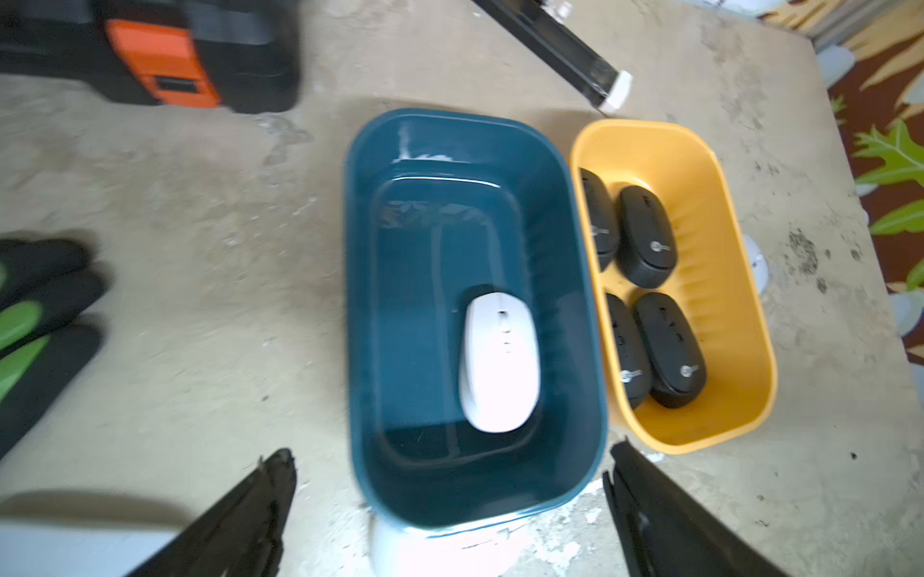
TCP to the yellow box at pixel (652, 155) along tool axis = 27.0 cm
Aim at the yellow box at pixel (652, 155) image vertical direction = Up
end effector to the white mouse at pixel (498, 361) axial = 12.5 cm
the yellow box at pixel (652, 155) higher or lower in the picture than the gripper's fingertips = Higher
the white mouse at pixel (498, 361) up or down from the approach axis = Down
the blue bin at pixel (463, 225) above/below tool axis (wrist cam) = Up by 0.4 cm
